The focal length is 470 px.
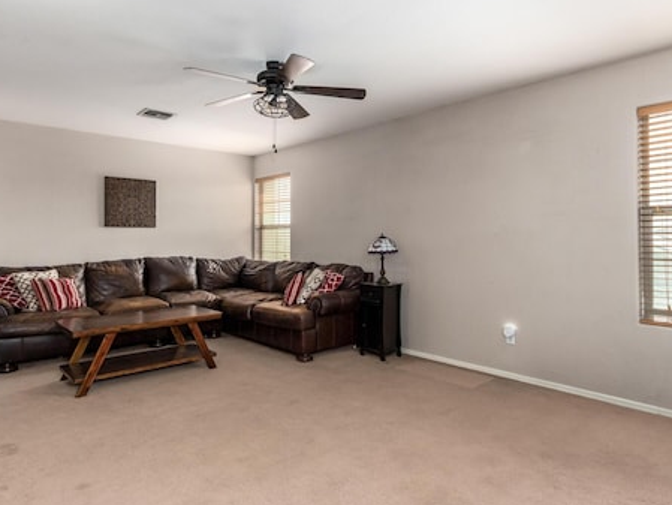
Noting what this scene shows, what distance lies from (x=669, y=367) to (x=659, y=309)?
39cm

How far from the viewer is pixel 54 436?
9.40ft

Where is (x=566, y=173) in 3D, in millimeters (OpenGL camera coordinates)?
(1820, 631, -3651)

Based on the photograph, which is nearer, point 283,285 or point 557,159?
point 557,159

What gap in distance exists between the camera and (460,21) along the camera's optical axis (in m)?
2.73

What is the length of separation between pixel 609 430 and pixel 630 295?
98cm

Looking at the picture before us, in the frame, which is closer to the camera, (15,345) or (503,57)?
(503,57)

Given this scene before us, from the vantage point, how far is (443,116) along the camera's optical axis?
4.52 m

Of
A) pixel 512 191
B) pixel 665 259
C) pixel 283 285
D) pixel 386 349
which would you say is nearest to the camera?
pixel 665 259

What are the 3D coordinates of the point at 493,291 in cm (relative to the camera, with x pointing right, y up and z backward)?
(140, -34, -418)

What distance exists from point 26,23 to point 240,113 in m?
2.14

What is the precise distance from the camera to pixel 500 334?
163 inches

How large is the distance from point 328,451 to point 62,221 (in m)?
4.45

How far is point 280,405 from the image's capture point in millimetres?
3396

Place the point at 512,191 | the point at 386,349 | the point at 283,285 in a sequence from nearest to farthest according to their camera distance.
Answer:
1. the point at 512,191
2. the point at 386,349
3. the point at 283,285

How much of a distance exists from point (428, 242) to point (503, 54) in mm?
1962

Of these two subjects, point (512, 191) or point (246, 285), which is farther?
point (246, 285)

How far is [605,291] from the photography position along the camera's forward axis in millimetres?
3477

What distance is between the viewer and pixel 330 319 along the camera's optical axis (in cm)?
486

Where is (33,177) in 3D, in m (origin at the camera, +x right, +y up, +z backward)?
(-3.39, 0.85, -5.22)

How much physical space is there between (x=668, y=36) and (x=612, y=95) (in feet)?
1.66

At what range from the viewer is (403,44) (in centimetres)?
305

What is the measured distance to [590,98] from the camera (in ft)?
11.4
